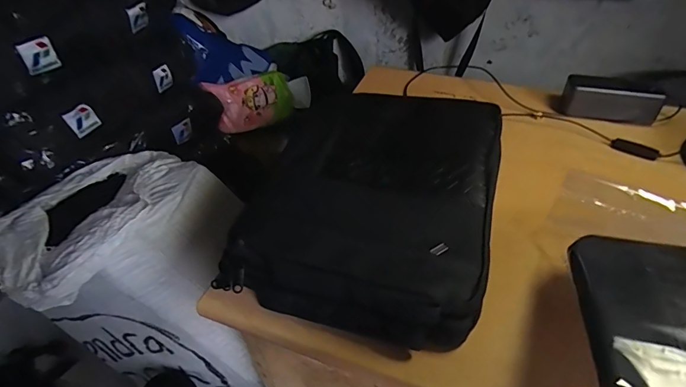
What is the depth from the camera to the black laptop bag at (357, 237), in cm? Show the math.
Edge pixels: (211, 282), (487, 280)
Real span across the view ≈ 34.6 cm
Apparent span = √((487 - 211)² + (282 - 280)²) = 276 px
Focal length ≈ 400 px
Distance from the camera = focal length × real span / apparent span = 400 × 34.6 / 276 = 50.1 cm
